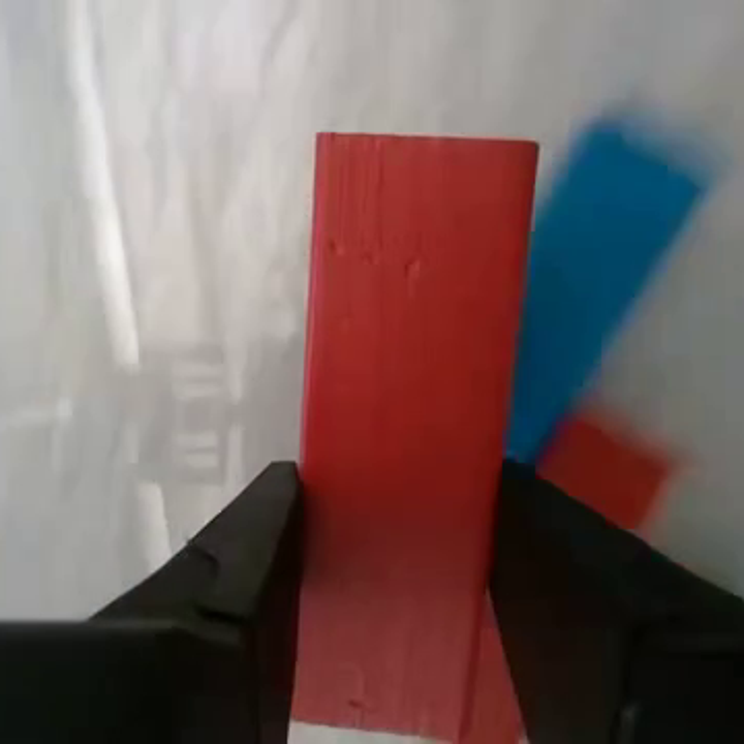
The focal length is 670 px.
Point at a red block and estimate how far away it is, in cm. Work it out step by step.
Position in the image: (420, 197)
Endpoints: (301, 428), (504, 441)
Span in the image = sqrt((504 - 301)^2 + (441 - 428)^2) = 203 px
Actual span ≈ 2.6 cm
Depth = focal length * actual span / span in the image = 670 * 2.6 / 203 = 8.6 cm
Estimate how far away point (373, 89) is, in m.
0.134
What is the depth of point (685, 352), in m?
0.137
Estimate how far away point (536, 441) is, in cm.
12.8
